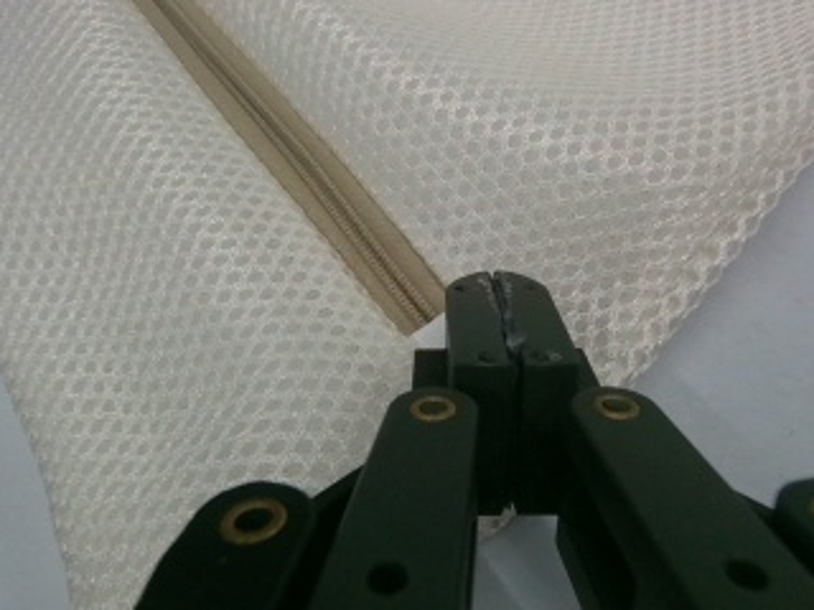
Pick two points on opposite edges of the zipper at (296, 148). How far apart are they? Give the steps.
Real size ≈ 1.3 cm
Endpoints: (270, 170), (316, 133)
Apparent size = sqrt((316 - 270)^2 + (170 - 133)^2) = 59 px
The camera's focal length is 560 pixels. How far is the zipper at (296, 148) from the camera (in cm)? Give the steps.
Depth = focal length * real size / apparent size = 560 * 1.3 / 59 = 12.3 cm
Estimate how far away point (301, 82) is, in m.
0.126
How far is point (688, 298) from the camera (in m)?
0.093
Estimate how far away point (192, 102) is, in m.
0.131
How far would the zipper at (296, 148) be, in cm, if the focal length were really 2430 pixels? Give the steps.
Depth = focal length * real size / apparent size = 2430 * 1.3 / 59 = 53.5 cm
